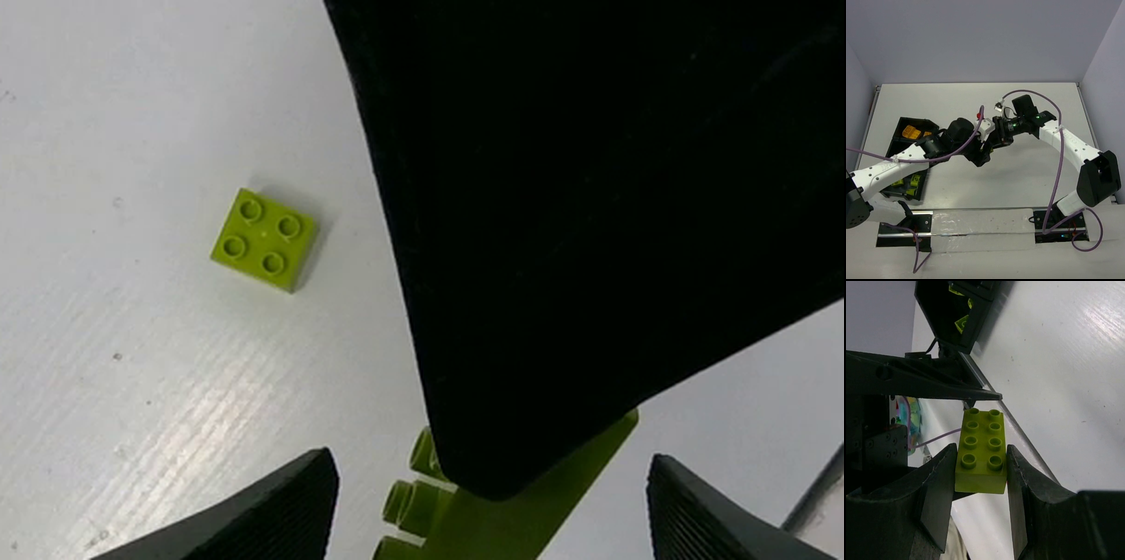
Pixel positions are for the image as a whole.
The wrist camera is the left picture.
[INFO] the small lime brick at <265, 238> grasp width (centimetres): 3.5
[INFO] the small lime brick at <265, 238> observed depth (centimetres): 28.7
